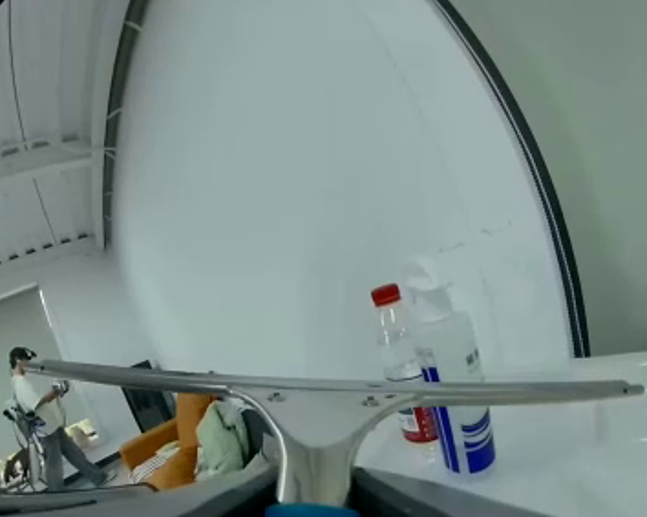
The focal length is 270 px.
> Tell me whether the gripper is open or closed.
The gripper appears closed around the tool's handle.
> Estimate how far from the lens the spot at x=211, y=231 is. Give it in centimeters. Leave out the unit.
95.2
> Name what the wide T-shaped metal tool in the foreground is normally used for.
Wiping liquid off smooth surfaces
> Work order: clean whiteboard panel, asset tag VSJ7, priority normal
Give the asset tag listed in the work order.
VSJ7
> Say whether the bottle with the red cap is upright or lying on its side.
The bottle with the red cap is standing upright.
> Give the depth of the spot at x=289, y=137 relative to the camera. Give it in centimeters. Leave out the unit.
60.0
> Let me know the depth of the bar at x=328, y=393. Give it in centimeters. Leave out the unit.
11.0
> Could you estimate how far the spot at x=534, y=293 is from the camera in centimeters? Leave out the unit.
31.9
